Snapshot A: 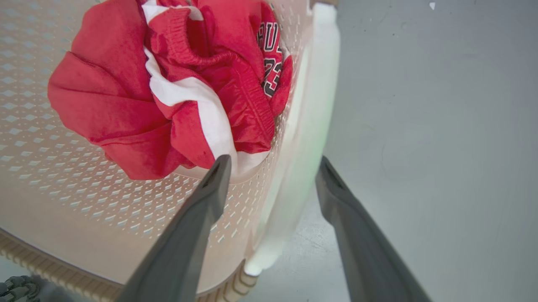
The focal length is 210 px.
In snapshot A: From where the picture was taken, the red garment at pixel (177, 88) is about 0.179 m away.
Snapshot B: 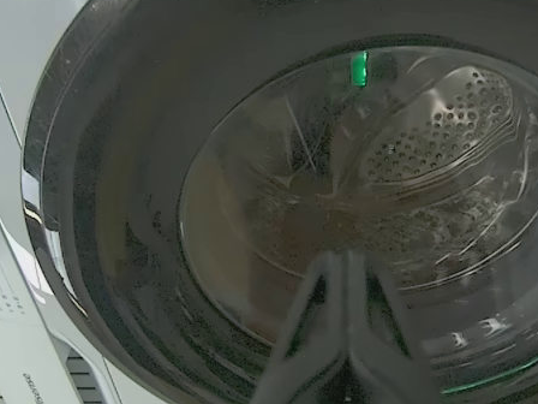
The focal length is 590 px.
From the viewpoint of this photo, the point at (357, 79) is 0.378 m away.
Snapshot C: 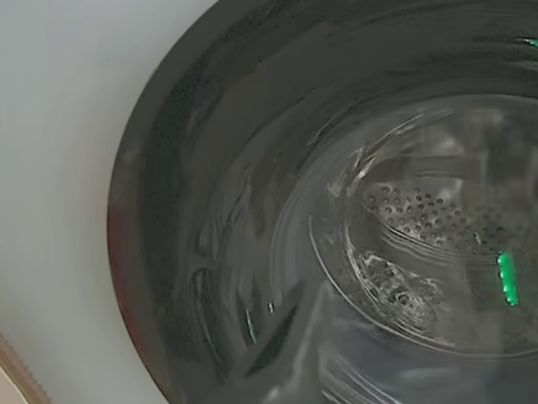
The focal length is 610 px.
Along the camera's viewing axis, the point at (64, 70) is 0.450 m out.
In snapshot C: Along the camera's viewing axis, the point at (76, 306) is 0.555 m out.
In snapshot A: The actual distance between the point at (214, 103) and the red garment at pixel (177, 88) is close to 0.036 m.
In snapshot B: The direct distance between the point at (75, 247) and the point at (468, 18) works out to 0.291 m.
